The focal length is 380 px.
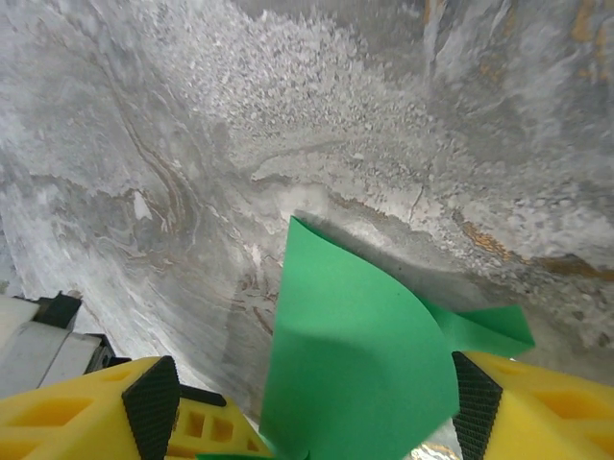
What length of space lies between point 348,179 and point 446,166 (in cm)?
3.2

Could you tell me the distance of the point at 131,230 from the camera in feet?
0.801

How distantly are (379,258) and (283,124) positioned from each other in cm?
5.6

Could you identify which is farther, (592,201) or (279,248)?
(279,248)

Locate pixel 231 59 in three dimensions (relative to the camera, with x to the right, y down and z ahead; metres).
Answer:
(-0.028, -0.064, 0.140)

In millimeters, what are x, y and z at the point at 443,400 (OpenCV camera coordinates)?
(40, 51, 110)

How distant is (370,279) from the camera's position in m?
0.120

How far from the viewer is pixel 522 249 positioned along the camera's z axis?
0.292ft

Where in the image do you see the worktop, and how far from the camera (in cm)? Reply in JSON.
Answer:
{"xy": [191, 143], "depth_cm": 17.2}

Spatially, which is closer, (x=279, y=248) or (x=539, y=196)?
(x=539, y=196)

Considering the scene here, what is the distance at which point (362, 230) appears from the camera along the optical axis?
0.390 feet

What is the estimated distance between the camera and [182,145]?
0.583 feet

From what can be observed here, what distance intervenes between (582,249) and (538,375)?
0.029 meters

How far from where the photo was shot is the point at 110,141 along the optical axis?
0.763 ft

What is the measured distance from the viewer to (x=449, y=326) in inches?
4.19

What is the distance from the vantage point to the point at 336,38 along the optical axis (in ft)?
0.354

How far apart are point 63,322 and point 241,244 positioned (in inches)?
2.79

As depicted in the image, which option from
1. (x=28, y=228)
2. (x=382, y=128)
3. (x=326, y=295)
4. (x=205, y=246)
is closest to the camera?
(x=382, y=128)
